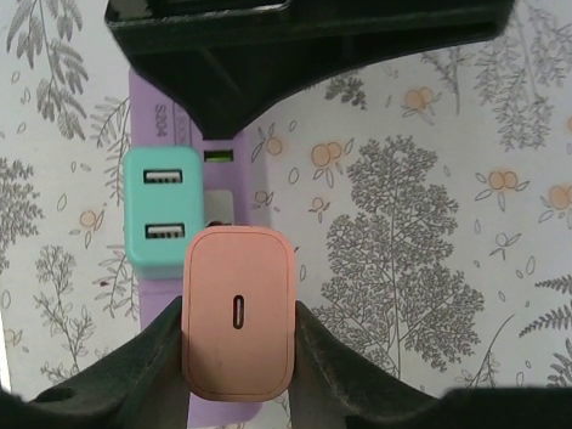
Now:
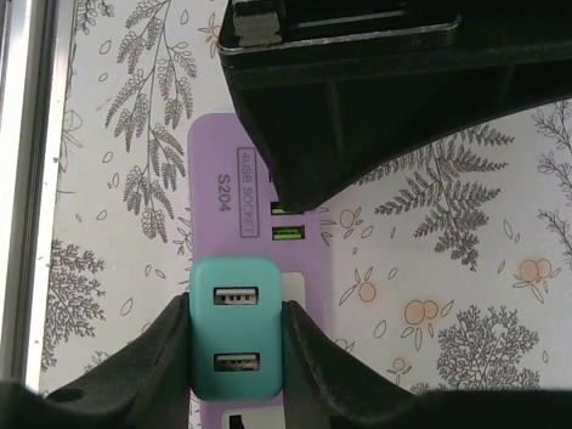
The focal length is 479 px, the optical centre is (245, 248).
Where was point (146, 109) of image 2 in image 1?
[40, 29]
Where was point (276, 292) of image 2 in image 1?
moved
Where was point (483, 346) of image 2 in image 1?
[390, 173]
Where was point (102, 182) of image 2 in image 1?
[15, 99]
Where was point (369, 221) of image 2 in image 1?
hidden
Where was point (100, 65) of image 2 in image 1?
out of view
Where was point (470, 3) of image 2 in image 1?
moved
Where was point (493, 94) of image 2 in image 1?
moved
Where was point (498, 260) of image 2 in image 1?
[384, 96]
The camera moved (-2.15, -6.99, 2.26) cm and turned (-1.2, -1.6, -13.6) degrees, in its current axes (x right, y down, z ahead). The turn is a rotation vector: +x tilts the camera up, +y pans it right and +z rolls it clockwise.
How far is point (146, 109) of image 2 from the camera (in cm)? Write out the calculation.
Match in image 1: (40, 29)
Lens distortion: small
Corrected for the turn = (40, 29) rotated by (1.2, 1.6, 13.6) degrees = (112, -22)
Shift in y = -22 - 109 = -131 px
Pixels from centre = -22 - 248 = -270 px
Depth = (focal length * move down - pixels from centre * move ahead) / shift = (479 * (-6.99) - (-270) * 2.26) / (-131) = (-3348.21 - (-610.2)) / (-131) = -2738.01 / (-131) = 20.9 cm
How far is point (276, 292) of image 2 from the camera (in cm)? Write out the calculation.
Match in image 1: it moved, so can't triangulate
Estimated depth: about 13.3 cm
